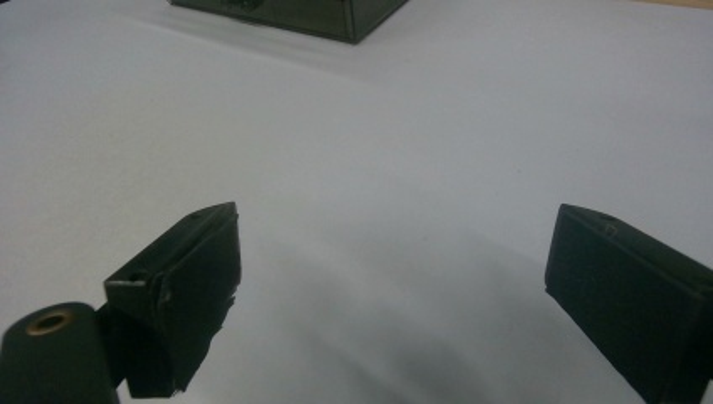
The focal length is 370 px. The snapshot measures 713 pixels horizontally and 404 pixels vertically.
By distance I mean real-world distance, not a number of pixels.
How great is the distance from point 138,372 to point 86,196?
0.183 metres

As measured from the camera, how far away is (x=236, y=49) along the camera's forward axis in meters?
0.294

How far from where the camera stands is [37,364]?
0.160 ft

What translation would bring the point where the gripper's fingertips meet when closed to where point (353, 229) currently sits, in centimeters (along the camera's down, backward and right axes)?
(0.6, -5.6, -1.0)

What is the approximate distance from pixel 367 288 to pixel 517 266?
0.202ft

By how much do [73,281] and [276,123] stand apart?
5.16 inches

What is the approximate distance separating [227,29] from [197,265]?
1.020 feet

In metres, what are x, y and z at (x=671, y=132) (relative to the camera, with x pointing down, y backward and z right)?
(-0.036, -0.188, 0.163)

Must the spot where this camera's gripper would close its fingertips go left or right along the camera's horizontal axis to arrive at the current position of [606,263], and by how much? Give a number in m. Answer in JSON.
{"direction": "right", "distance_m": 0.042}

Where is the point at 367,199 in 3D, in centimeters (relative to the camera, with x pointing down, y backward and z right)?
(-0.1, -17.9, 0.6)

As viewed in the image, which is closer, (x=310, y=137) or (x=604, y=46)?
(x=310, y=137)

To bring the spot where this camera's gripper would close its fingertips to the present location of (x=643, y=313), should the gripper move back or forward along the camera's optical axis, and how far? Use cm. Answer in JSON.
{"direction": "back", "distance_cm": 4.6}

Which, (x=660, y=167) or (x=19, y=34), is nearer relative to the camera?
(x=660, y=167)

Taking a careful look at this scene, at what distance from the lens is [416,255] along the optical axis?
0.157 m

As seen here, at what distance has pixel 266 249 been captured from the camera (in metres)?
0.166

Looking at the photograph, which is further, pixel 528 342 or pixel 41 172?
pixel 41 172

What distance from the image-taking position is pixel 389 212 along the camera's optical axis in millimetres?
173

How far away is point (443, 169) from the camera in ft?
0.614

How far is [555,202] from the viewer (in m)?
0.166

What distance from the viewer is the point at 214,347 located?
0.140 metres

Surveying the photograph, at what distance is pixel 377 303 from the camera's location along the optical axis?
145mm

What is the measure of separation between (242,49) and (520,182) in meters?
0.236

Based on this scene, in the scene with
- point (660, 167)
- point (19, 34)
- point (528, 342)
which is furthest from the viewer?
point (19, 34)

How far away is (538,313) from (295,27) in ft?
0.892

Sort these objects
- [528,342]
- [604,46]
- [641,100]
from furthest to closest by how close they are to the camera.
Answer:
[604,46] → [641,100] → [528,342]

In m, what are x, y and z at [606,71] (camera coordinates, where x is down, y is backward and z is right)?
(-0.081, -0.226, 0.156)

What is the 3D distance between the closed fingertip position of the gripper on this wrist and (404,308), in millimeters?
47
